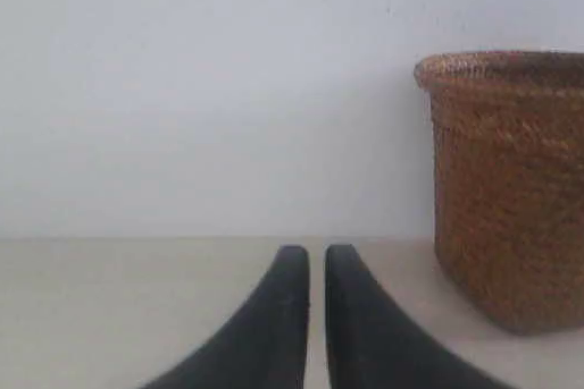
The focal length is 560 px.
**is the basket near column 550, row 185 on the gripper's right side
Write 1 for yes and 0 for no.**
1

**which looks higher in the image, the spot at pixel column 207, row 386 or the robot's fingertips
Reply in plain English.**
In the image, the robot's fingertips appear higher than the spot at pixel column 207, row 386.

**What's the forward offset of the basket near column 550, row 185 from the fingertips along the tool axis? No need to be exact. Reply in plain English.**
Along where the gripper points, the separation between its tips and the basket near column 550, row 185 is 33 cm.

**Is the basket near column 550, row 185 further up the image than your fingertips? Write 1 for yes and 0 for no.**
1.

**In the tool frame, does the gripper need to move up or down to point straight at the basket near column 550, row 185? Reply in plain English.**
In the gripper's frame, the vertical direction toward the basket near column 550, row 185 is down.

